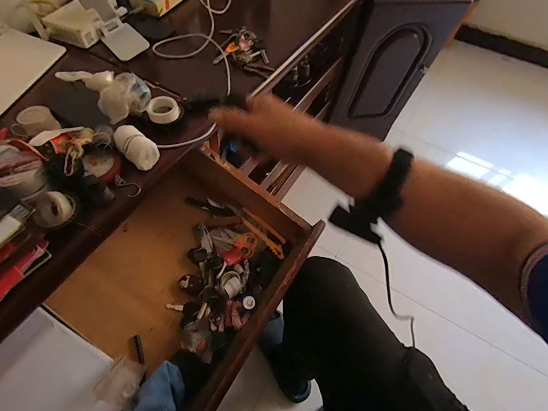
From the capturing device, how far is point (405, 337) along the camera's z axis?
0.699 metres

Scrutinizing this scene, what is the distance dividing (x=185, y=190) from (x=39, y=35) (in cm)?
42.0

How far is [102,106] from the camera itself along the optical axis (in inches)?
15.80

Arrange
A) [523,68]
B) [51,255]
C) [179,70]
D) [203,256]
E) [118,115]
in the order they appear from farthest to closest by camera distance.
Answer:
[523,68]
[179,70]
[203,256]
[118,115]
[51,255]

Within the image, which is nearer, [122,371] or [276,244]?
[122,371]

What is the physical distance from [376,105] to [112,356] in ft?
4.115

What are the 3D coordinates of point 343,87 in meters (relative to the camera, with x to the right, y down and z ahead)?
(0.259, -0.446, 1.124)

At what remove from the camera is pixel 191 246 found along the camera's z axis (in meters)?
0.558

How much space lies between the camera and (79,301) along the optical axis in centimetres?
46.4

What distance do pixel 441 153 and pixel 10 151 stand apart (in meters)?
1.684

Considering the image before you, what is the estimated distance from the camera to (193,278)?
52.6 cm

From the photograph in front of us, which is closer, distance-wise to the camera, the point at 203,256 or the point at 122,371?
the point at 122,371

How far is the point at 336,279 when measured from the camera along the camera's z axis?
556 millimetres

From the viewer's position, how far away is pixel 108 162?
16.04 inches

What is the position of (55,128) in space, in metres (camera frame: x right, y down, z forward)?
(-0.329, -0.115, 0.418)

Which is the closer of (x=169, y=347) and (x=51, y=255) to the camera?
(x=51, y=255)

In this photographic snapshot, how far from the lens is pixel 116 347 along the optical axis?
0.455 meters

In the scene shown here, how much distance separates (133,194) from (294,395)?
0.771 m

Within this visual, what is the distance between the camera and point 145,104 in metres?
0.426

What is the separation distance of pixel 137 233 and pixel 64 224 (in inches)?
7.61

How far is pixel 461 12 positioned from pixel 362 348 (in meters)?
1.027

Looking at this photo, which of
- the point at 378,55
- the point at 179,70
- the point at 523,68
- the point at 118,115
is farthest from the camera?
the point at 523,68

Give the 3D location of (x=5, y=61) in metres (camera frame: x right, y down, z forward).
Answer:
(-0.533, -0.284, 0.550)
